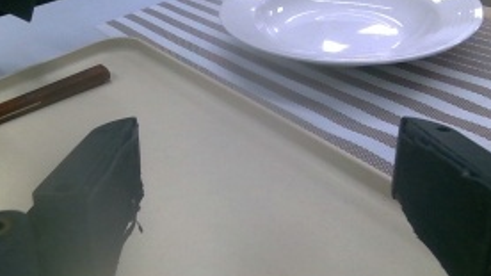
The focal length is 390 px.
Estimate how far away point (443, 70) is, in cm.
29.4
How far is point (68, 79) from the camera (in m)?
0.306
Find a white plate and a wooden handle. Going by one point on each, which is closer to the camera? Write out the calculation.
White plate: at (347, 15), depth: about 37.1 cm
Wooden handle: at (89, 77), depth: about 30.8 cm
Compare the depths: 30.8 < 37.1
Answer: wooden handle
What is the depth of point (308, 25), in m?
0.360
